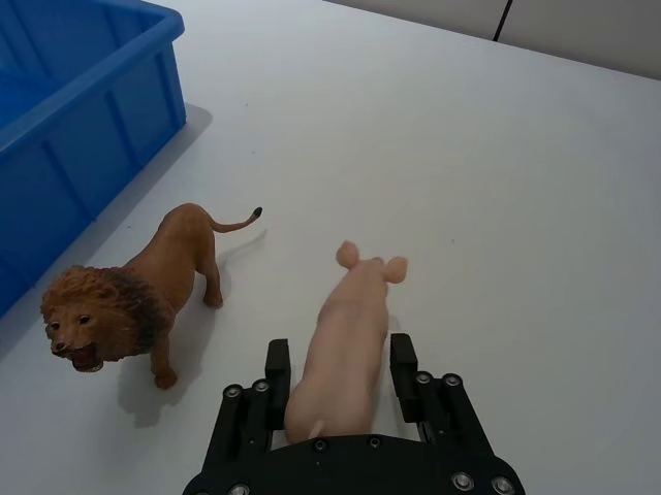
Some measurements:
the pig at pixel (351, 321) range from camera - 15.8cm
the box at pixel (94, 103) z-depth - 19.6cm
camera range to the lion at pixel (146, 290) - 13.8cm
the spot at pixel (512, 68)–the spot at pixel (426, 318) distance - 30.0cm
